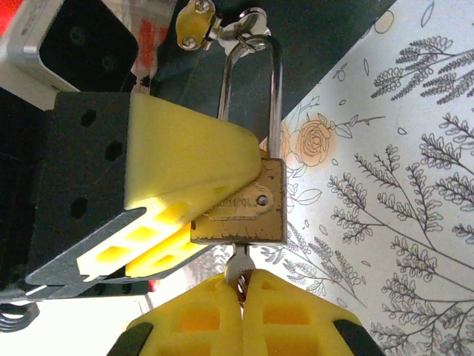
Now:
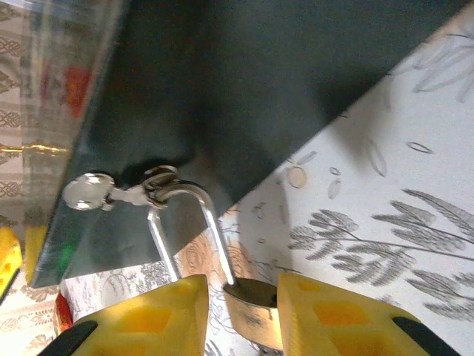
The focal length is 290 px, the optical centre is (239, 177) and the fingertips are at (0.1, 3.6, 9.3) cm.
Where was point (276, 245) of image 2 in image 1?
[357, 101]
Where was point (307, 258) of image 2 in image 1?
[392, 99]
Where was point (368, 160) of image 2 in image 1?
out of view
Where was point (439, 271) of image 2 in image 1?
out of view
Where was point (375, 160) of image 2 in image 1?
out of view
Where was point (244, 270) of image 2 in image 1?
[323, 138]
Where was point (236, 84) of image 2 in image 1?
out of view
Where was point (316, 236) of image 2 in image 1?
[403, 73]
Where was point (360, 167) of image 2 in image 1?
out of view
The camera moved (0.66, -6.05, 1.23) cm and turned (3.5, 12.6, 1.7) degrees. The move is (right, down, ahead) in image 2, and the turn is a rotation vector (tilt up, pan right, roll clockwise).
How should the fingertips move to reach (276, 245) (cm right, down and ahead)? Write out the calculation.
Same point in image 1: (357, 101)
Lens distortion: small
With the camera's turn undone = (357, 101) rotated by (-3.5, -12.6, -1.7) degrees = (285, 121)
Parallax in y = 121 - 245 = -124 px
Pixels from centre = 121 - 177 = -56 px
Depth = (focal length × move down - pixels from centre × move ahead) / parallax = (290 × (-6.05) - (-56) × 1.23) / (-124) = (-1754.5 - (-68.88)) / (-124) = -1685.62 / (-124) = 13.6 cm
Right of the camera = (x - centre x) × depth / focal length = (276 - 239) × 13.6 / 290 = 1.7 cm
Down from the camera = (y - centre y) × depth / focal length = (245 - 177) × 13.6 / 290 = 3.2 cm
Offset = (right, down, depth) - fingertips = (1.7, 3.2, 13.6) - (0.1, 3.6, 9.3) = (1.6, -0.4, 4.3) cm
Between the fingers? no
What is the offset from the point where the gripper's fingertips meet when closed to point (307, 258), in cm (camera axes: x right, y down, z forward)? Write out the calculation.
Same point in image 1: (392, 99)
Lens distortion: small
With the camera's turn undone = (392, 99) rotated by (-3.5, -12.6, -1.7) degrees = (315, 120)
Parallax in y = 120 - 258 = -138 px
Pixels from centre = 120 - 177 = -57 px
Depth = (focal length × move down - pixels from centre × move ahead) / parallax = (290 × (-6.05) - (-57) × 1.23) / (-138) = (-1754.5 - (-70.11)) / (-138) = -1684.39 / (-138) = 12.2 cm
Right of the camera = (x - centre x) × depth / focal length = (307 - 239) × 12.2 / 290 = 2.9 cm
Down from the camera = (y - centre y) × depth / focal length = (258 - 177) × 12.2 / 290 = 3.4 cm
Offset = (right, down, depth) - fingertips = (2.9, 3.4, 12.2) - (0.1, 3.6, 9.3) = (2.8, -0.2, 2.9) cm
Between the fingers? no
